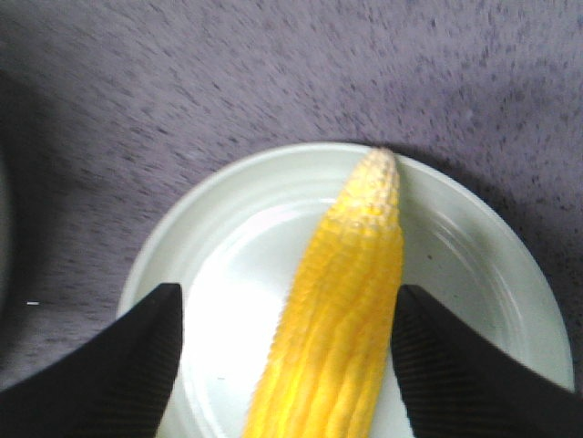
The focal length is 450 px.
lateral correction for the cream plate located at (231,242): left
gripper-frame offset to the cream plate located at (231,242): 3.0 cm to the left; 3.1 cm down; 11.0 cm forward
